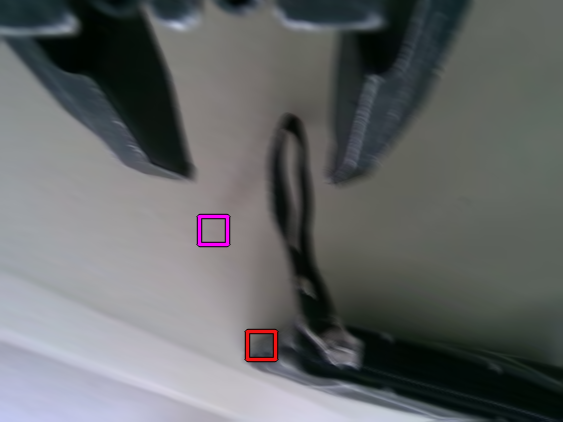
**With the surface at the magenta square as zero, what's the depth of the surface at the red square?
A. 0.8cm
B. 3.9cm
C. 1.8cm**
B

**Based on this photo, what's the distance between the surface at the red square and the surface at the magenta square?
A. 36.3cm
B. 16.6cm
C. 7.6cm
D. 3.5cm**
C

